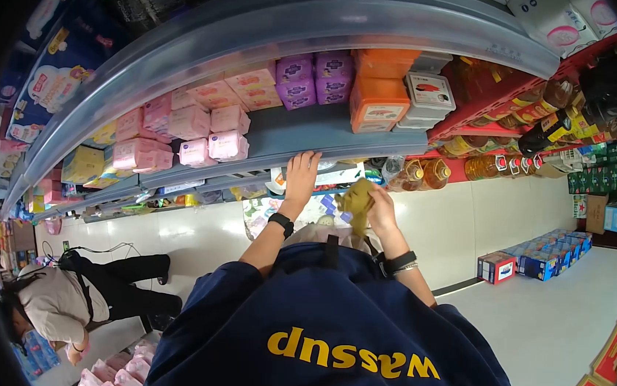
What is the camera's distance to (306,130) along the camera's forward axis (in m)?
0.56

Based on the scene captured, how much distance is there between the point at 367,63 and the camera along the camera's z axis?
34.1 centimetres

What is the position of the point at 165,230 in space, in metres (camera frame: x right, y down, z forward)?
(-1.129, 0.280, 1.511)

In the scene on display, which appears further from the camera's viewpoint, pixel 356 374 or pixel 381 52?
pixel 381 52

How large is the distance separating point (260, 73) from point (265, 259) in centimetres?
35.1

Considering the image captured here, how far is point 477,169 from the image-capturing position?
3.744 feet

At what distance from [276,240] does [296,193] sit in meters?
0.13

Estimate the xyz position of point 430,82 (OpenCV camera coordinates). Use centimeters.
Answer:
(24.8, -23.3, 37.7)

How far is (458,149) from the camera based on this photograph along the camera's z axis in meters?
0.75

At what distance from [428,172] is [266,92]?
1.03m

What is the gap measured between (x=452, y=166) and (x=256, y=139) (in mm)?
1420

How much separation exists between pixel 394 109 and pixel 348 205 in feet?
0.79

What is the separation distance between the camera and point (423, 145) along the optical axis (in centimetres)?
56.0

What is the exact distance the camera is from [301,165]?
20.39 inches

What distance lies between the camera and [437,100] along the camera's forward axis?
0.37 metres

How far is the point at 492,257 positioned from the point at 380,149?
1449 mm

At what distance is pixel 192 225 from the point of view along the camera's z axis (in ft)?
5.09

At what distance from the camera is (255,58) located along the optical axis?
0.474 ft

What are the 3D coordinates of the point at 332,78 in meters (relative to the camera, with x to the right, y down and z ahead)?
(0.047, -0.243, 0.432)
